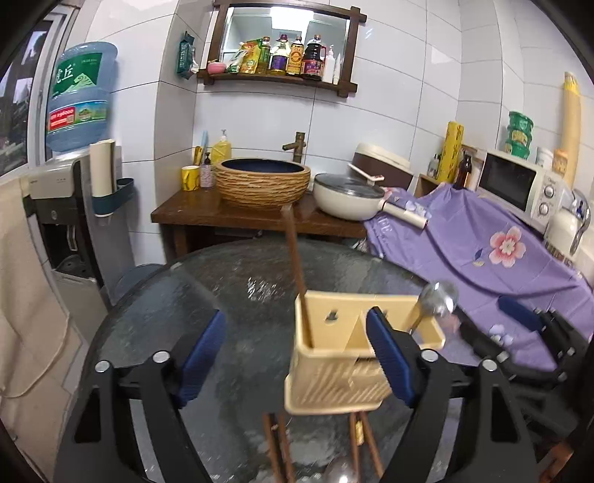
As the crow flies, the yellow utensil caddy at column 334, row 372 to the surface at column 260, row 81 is 117.4 cm.
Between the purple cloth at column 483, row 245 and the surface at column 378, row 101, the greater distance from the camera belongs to the surface at column 378, row 101.
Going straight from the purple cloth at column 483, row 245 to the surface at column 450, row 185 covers 39.9 cm.
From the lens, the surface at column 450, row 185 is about 92.5 cm away.
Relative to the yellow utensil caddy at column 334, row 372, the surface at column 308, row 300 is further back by 4.3 cm.
